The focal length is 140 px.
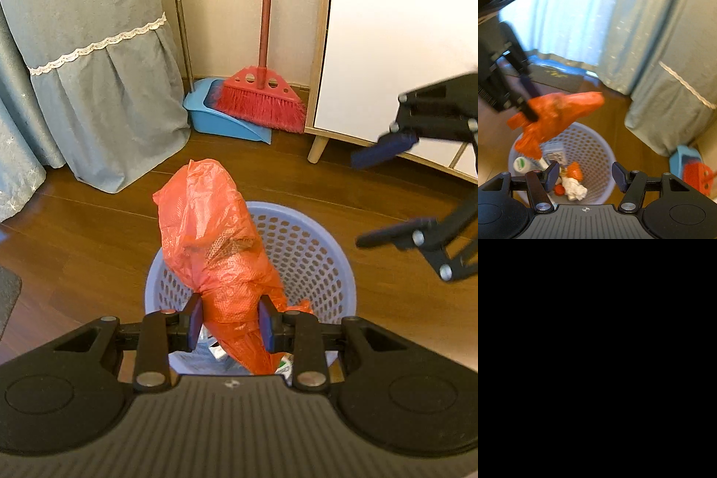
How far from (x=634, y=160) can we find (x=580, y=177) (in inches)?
12.14

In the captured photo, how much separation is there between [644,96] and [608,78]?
1.093 ft

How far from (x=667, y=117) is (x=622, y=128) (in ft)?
0.771

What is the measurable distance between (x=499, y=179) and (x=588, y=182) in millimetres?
354

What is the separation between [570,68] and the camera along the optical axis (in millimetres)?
1041

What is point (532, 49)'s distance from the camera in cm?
93.5

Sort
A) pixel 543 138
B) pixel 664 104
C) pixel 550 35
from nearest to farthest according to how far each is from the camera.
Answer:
1. pixel 543 138
2. pixel 664 104
3. pixel 550 35

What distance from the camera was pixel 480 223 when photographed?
0.031 metres

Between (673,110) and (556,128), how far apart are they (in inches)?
22.26

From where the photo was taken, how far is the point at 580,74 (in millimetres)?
1018

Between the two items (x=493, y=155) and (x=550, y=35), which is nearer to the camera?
(x=493, y=155)

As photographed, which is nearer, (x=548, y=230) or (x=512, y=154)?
(x=548, y=230)

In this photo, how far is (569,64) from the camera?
100.4 centimetres

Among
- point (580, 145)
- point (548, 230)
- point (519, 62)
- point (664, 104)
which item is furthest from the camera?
point (664, 104)

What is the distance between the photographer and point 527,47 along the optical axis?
90.6 centimetres

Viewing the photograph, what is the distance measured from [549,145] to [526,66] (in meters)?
0.245

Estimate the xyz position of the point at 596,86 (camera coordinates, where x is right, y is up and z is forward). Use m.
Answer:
(-0.005, 0.222, 0.954)

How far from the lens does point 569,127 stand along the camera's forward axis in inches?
15.46

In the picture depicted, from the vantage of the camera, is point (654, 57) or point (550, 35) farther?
point (550, 35)

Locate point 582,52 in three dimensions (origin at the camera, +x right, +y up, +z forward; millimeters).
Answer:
(-96, 475, 940)

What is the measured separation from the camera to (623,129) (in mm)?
731

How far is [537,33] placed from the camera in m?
0.849

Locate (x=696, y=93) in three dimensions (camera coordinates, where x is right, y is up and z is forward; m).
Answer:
(0.426, 0.123, 0.510)
